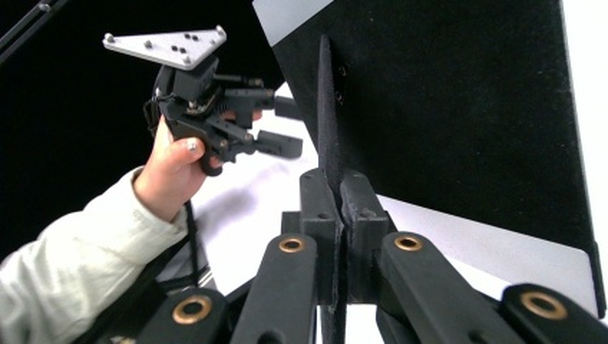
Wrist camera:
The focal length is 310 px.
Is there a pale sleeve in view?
Yes
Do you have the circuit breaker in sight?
No
